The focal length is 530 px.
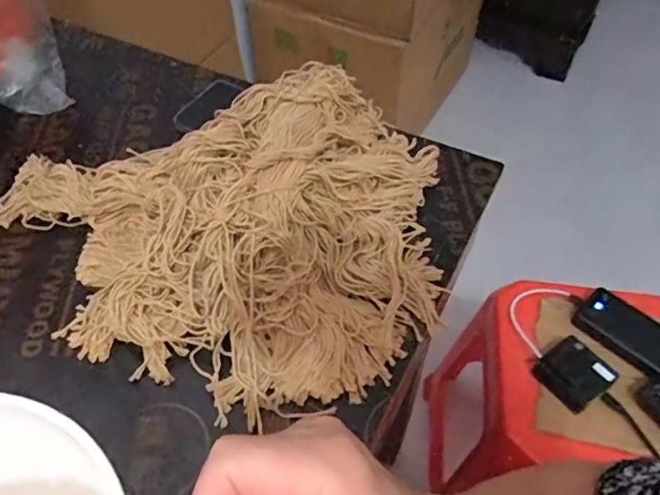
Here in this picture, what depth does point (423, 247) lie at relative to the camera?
434 millimetres

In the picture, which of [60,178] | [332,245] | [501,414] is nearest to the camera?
[332,245]

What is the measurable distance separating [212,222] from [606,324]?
619 millimetres

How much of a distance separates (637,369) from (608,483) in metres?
0.468

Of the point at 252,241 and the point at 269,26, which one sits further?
the point at 269,26

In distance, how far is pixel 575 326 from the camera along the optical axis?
752mm

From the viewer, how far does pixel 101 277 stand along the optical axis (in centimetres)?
41.3

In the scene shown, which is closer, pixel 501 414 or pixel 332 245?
pixel 332 245

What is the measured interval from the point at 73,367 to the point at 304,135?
0.808 ft

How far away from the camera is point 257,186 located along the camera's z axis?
39.8 cm

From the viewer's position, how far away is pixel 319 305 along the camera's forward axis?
38.8 cm

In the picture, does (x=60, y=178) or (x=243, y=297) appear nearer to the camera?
(x=243, y=297)

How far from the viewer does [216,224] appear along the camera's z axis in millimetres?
369

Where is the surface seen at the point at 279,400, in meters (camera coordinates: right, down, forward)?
(-0.034, 0.103, 0.358)

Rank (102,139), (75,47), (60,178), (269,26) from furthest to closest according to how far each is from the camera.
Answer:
(269,26), (75,47), (102,139), (60,178)

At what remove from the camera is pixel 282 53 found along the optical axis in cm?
155.4

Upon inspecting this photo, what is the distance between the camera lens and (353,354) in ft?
1.227

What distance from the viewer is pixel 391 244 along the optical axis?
16.36 inches

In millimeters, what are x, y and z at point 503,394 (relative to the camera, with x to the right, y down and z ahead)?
(240, 204, 748)

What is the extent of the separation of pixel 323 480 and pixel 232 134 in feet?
0.995

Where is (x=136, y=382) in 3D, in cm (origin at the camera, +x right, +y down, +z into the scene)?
(-13.6, 9.5, 37.1)

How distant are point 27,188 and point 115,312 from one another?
0.175 m

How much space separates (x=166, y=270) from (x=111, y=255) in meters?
0.071
